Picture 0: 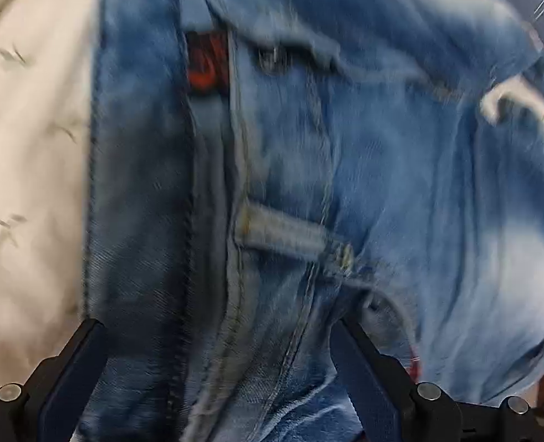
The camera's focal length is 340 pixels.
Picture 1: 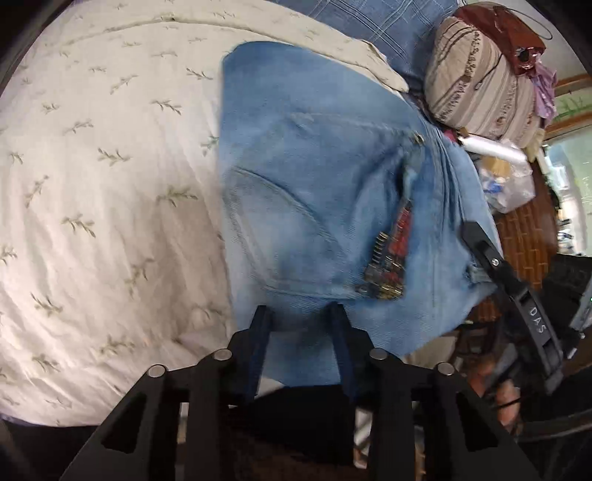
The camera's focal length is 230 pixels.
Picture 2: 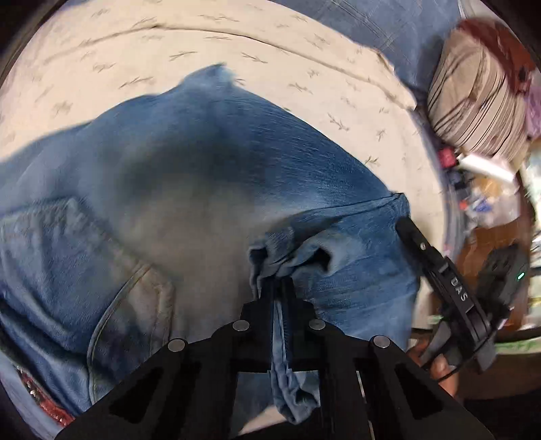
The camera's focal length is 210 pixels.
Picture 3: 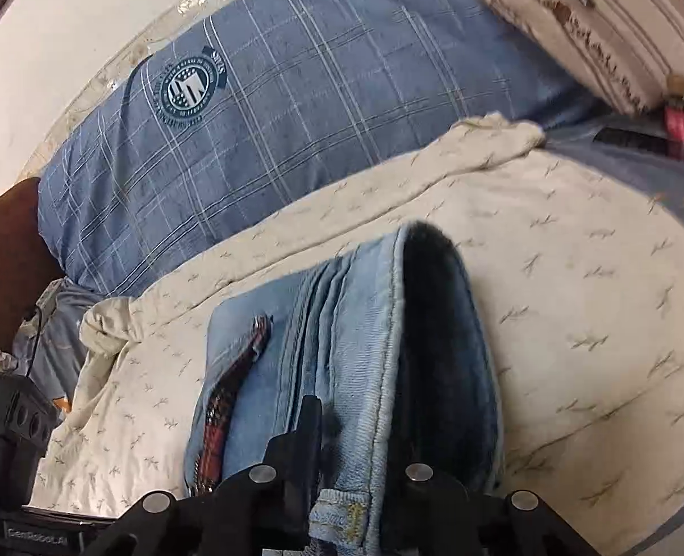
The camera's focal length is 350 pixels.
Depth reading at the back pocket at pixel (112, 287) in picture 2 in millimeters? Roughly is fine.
84mm.

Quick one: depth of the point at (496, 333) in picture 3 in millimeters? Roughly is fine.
221mm.

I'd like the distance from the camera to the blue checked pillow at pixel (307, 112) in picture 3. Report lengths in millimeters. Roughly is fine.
525mm.

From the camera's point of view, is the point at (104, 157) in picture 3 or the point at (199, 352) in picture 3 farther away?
The point at (104, 157) in picture 3.

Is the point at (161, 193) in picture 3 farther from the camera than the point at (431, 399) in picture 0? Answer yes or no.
Yes.

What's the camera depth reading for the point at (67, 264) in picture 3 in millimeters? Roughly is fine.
668mm.

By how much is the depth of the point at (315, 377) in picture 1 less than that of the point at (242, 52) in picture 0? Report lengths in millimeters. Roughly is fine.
20mm.

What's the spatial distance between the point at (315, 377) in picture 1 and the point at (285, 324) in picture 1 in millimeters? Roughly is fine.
41mm.

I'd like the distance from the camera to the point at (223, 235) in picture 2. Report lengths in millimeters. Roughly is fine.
118mm.

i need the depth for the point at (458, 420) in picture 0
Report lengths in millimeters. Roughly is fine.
65mm.

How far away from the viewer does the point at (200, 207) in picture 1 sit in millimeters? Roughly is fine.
126mm.

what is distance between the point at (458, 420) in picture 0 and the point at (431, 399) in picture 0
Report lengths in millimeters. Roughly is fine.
11mm.

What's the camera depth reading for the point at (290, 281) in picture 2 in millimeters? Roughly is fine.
109mm.

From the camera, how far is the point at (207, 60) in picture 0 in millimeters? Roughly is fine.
141mm.

